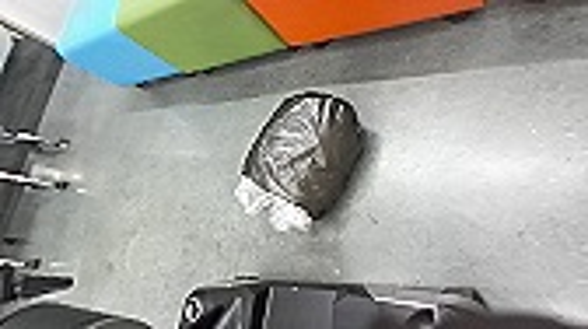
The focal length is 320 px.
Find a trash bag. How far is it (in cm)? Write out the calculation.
Location: (306, 152)
Opposite edges: (271, 221), (332, 99)
Size in the image = sqrt((332 - 271)**2 + (221 - 99)**2) = 136 px
Actual size ~ 37.0 cm
Distance from the camera = focal length * actual size / size in the image = 320 * 37.0 / 136 = 87.1 cm
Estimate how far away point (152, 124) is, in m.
1.68
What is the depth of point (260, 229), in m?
1.07
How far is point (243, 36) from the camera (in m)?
1.10
